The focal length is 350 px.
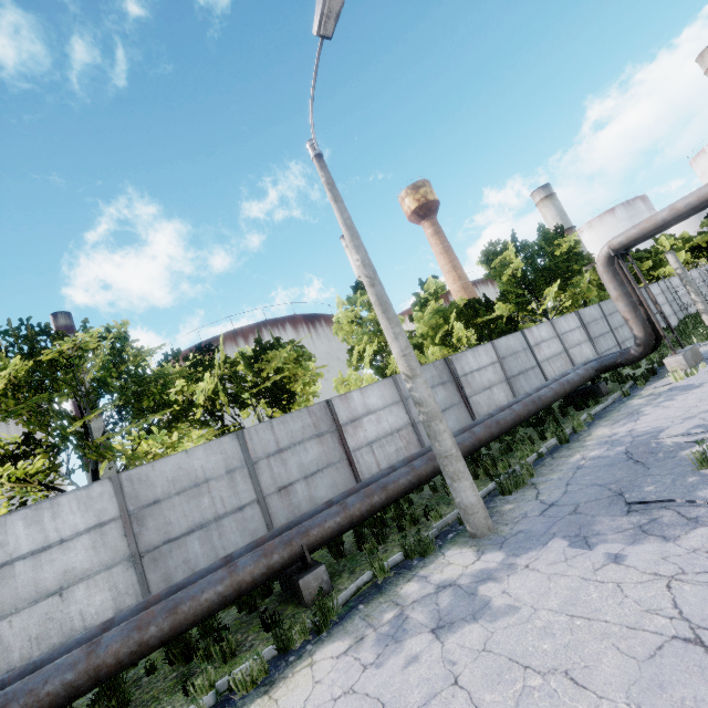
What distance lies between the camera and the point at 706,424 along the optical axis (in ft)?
23.6

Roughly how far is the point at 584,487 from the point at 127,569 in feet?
31.7

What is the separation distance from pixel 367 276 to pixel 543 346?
47.4 ft

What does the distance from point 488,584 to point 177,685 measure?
5.21 metres

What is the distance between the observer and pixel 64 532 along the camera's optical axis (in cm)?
750

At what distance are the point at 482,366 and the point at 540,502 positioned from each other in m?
8.91

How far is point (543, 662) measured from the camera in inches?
134

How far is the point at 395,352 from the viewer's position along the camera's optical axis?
716cm

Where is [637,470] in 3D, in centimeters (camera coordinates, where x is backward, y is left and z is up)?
(-651, -522, -215)

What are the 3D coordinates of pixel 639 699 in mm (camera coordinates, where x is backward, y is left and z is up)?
(-2748, -2220, -2684)

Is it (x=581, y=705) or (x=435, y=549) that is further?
(x=435, y=549)

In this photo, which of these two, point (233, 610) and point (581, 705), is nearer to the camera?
point (581, 705)

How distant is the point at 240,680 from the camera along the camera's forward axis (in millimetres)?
5102

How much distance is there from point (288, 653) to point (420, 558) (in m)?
2.67

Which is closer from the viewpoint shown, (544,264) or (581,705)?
(581,705)

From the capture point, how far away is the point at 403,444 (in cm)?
1220

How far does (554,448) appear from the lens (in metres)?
9.80

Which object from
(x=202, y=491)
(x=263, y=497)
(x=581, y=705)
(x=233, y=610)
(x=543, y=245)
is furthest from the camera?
(x=543, y=245)

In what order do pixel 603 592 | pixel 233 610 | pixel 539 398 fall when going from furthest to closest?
pixel 539 398 > pixel 233 610 > pixel 603 592

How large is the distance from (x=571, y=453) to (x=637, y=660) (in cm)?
658

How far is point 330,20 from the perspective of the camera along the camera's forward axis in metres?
6.74

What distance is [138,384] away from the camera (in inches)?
412

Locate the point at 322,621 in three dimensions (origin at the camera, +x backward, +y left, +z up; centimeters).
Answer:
(-550, 49, -415)
